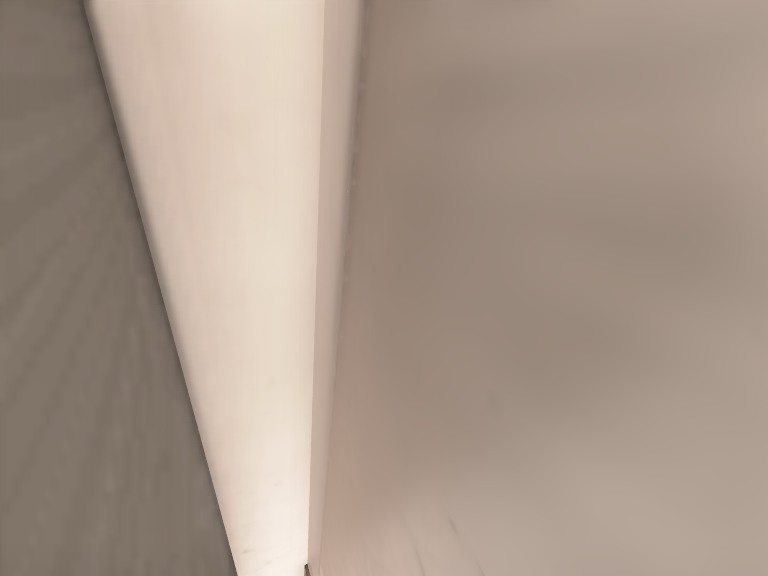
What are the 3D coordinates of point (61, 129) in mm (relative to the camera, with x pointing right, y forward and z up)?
(-72, 84, 35)

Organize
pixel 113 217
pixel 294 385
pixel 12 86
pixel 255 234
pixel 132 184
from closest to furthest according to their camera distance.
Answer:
pixel 12 86 < pixel 113 217 < pixel 132 184 < pixel 255 234 < pixel 294 385

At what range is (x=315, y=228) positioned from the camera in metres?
0.210

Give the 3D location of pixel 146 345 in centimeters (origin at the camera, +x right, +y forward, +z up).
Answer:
(-8.7, 13.7, -2.1)

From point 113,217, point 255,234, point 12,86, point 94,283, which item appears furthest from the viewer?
point 255,234

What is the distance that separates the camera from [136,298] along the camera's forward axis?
13.3 cm

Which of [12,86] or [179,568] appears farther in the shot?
[179,568]

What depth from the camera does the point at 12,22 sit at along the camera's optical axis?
68 millimetres

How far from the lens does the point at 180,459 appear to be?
0.171 m

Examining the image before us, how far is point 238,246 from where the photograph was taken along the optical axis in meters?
0.197

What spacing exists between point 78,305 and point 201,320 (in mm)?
144

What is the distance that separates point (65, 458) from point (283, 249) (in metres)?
0.156

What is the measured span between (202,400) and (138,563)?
0.570ft

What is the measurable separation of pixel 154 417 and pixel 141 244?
73mm

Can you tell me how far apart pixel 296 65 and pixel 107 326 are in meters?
0.127

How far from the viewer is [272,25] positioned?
149 mm

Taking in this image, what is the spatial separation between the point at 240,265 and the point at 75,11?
116 millimetres

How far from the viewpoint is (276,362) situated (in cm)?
25.8

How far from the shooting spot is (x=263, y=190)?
18.5cm

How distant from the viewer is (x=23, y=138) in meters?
0.065

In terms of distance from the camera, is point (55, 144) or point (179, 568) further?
point (179, 568)

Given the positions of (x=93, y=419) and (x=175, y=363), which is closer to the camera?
(x=93, y=419)

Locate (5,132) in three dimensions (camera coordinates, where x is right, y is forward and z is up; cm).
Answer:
(-5.9, 5.9, 2.4)
